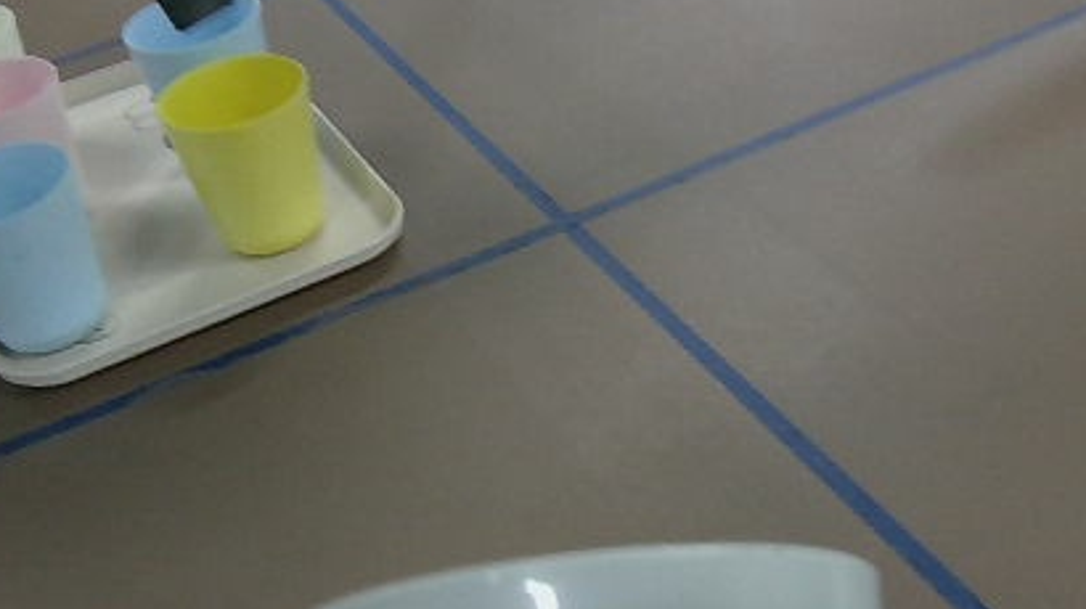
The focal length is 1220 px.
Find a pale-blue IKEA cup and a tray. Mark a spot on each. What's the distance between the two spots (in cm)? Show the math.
Pale-blue IKEA cup: pixel (162, 51), depth ≈ 66.7 cm
Tray: pixel (176, 279), depth ≈ 64.6 cm
Gap across the image ≈ 12.7 cm
Depth gap = 66.7 − 64.6 = 2.1 cm
Total distance = √(gap across the image² + depth gap²) = √(12.7² + 2.1²) = 12.9 cm
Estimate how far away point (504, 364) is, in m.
0.56
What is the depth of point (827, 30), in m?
0.75
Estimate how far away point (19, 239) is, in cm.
55.8
